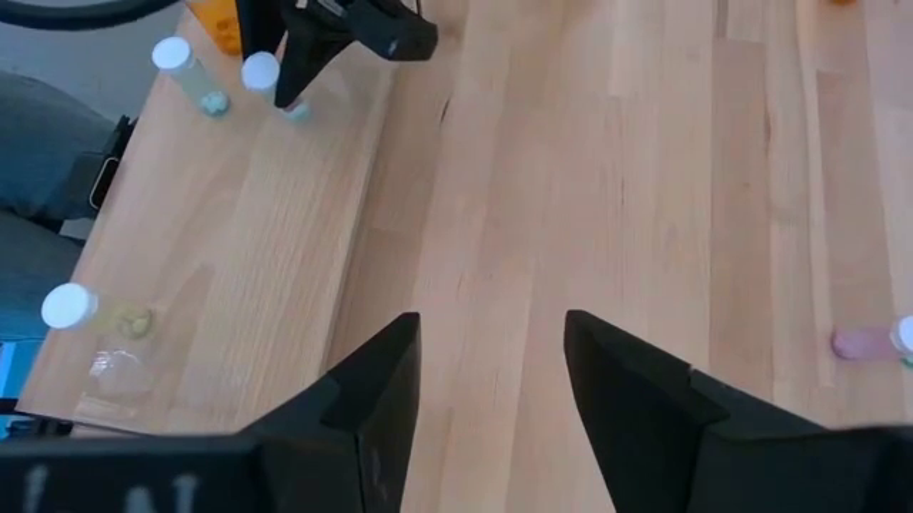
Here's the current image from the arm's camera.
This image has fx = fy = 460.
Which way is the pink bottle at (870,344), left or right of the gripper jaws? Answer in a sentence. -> Measured against the claw, the pink bottle at (870,344) lies right.
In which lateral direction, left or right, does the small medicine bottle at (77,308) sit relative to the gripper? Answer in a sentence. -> From the hand's current position, the small medicine bottle at (77,308) is to the left.
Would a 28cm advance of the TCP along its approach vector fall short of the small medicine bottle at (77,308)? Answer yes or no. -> No
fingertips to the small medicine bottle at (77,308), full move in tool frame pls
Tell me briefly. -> Move the gripper 23.2cm left, 6.7cm down and 14.1cm forward.
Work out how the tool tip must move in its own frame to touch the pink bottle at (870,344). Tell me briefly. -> Move the gripper 27.8cm right, 11.4cm down and 18.1cm forward.
